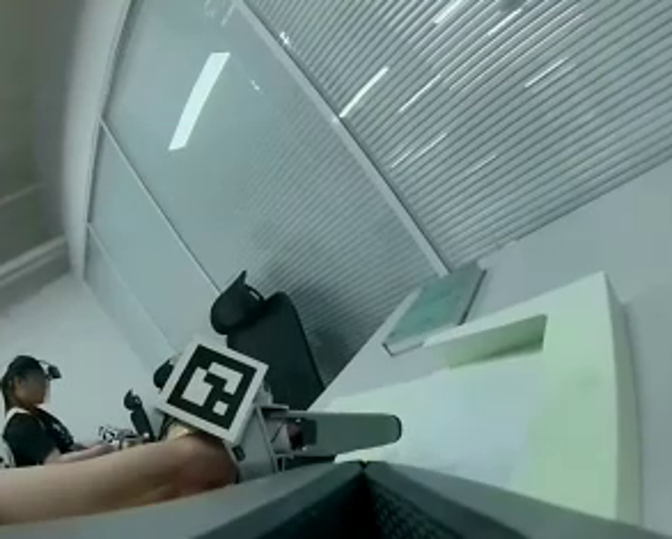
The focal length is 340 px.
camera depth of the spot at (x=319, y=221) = 46.2 inches
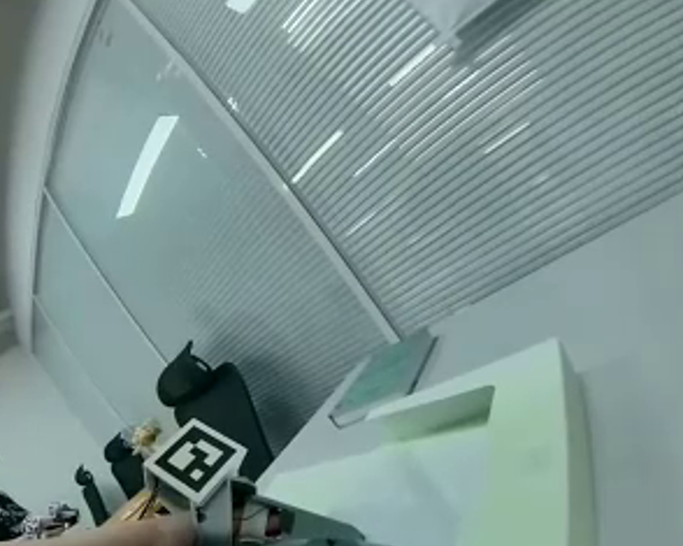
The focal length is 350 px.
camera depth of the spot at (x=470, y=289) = 33.3 inches
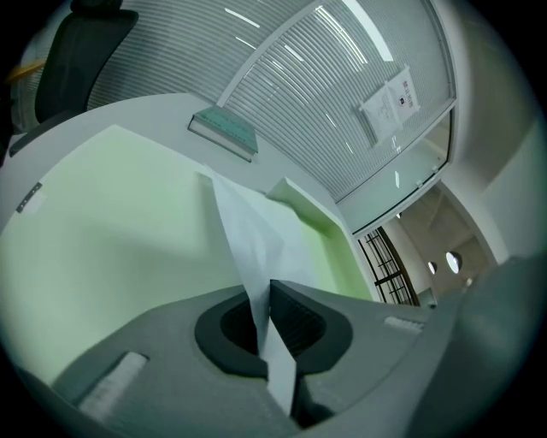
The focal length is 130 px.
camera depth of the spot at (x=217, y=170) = 8.2 inches
